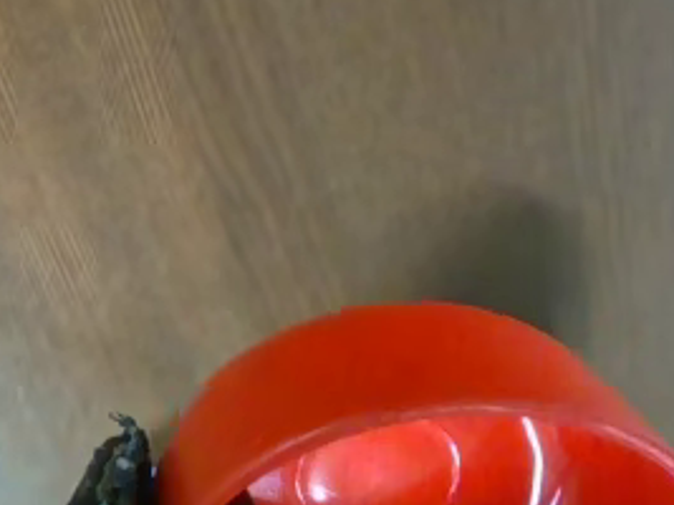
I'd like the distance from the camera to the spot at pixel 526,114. 38.2 centimeters.
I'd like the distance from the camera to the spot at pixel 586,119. 40.2 centimeters.
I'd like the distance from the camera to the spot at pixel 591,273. 44.1 centimeters.
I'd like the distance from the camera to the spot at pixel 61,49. 26.3 centimeters.
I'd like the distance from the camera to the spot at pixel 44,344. 29.7 centimeters.
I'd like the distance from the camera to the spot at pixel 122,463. 8.3 centimeters.
